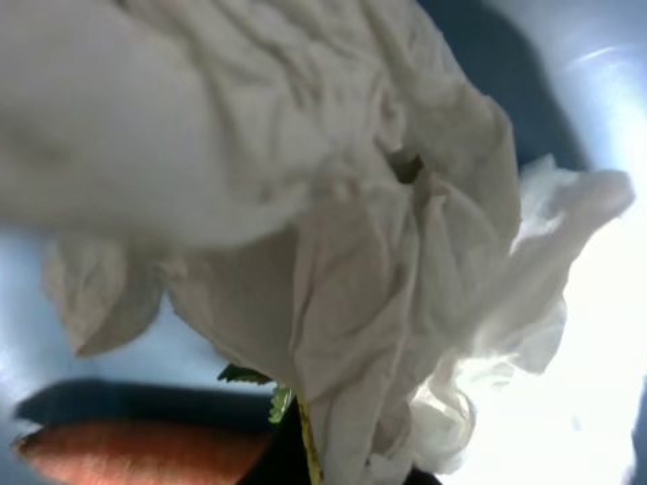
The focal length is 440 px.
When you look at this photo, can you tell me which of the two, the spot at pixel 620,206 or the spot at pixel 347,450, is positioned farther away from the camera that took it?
The spot at pixel 620,206.
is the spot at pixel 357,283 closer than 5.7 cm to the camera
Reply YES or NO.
NO.
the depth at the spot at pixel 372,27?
Roughly 7.9 cm.
